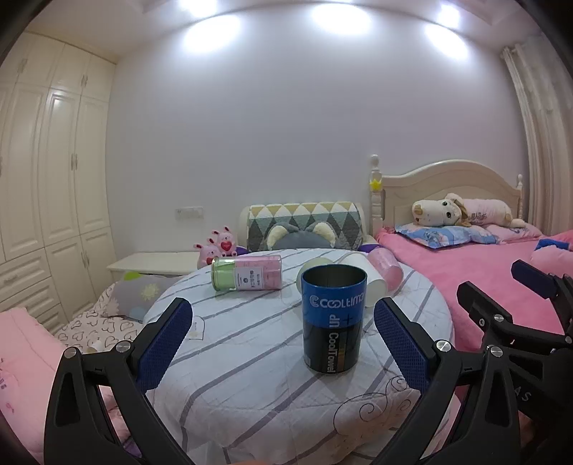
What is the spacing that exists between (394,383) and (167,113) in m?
1.88

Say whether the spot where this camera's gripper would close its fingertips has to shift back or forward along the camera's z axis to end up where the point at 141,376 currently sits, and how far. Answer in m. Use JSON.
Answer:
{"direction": "back", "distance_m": 0.075}

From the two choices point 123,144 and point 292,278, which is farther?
point 123,144

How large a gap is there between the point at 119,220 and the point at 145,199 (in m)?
0.41

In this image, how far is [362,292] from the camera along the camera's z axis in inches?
7.30

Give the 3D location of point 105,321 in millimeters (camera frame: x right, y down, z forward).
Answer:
(-993, 486, 876)

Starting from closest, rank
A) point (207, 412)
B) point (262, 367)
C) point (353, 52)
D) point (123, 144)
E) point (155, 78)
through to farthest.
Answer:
1. point (207, 412)
2. point (262, 367)
3. point (353, 52)
4. point (155, 78)
5. point (123, 144)

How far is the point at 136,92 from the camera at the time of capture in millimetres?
1305

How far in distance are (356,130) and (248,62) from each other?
2.964ft

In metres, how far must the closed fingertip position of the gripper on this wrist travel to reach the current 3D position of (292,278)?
0.34

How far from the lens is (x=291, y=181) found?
1380 millimetres

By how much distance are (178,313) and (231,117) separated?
1.51 m

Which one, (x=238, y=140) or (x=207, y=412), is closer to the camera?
(x=207, y=412)

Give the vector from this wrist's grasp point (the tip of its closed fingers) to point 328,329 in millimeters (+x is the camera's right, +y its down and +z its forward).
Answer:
(43, 52, 56)

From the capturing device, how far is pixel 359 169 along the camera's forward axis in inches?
51.61

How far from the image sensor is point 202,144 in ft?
4.52

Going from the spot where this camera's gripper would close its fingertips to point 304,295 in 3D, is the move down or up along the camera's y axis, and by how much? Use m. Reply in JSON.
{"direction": "down", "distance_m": 0.021}

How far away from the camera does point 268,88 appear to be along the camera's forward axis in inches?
48.83

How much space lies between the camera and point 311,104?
4.080 ft

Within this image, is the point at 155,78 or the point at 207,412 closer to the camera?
the point at 207,412

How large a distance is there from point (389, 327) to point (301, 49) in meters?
1.71

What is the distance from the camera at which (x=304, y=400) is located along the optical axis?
6.59 inches

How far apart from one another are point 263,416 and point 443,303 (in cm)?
32.8

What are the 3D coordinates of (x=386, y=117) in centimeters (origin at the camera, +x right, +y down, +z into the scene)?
(70.4, -78.7, 120.2)

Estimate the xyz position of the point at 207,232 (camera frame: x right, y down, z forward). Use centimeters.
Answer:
(-53.4, -2.0, 152.7)

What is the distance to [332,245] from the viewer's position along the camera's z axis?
3.660ft

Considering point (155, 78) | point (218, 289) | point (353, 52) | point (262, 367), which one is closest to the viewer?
point (262, 367)
